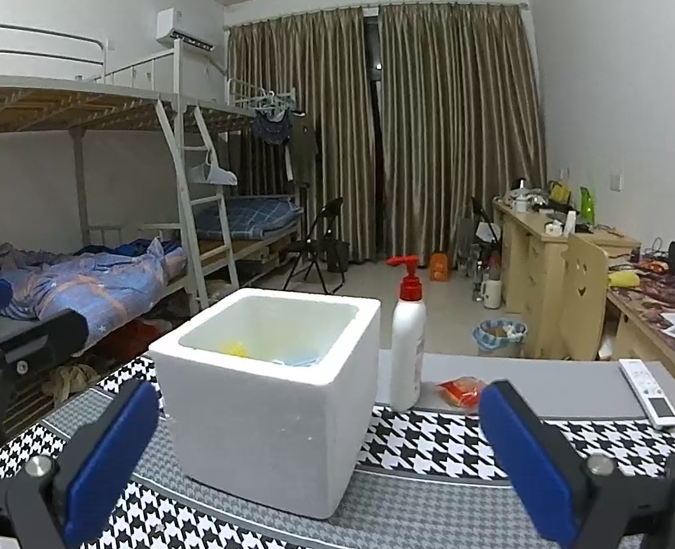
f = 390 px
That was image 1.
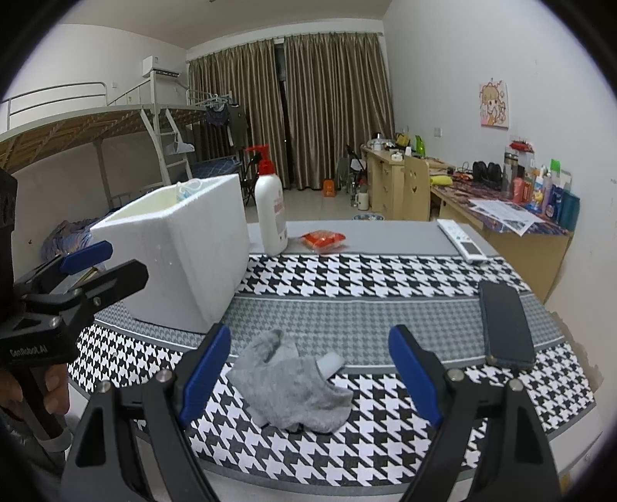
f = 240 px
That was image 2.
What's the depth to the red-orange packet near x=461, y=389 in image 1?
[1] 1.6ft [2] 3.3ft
1

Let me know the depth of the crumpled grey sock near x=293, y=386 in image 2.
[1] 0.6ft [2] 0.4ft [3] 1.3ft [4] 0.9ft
1

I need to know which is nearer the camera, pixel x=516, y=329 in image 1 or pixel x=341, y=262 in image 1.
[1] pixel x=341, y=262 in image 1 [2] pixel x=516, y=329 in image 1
2

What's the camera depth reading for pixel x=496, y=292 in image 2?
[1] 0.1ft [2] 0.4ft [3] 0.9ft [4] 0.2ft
3

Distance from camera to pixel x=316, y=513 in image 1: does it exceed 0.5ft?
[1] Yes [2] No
1

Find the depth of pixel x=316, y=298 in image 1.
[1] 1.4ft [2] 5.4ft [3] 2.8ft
1

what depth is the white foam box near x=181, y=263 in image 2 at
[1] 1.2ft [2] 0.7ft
2

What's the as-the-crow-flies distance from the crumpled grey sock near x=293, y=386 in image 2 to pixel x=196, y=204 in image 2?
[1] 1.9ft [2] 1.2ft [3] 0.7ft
3

